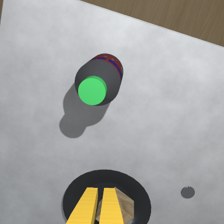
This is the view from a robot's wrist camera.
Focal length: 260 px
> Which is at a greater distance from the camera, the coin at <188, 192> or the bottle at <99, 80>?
the coin
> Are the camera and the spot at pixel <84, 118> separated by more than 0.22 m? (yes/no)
yes
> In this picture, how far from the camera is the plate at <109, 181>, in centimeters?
45.5 cm
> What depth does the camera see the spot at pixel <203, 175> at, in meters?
0.440 m
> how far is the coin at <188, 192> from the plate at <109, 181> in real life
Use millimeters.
142 mm
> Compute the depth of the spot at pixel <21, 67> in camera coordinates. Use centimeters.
40.9 cm
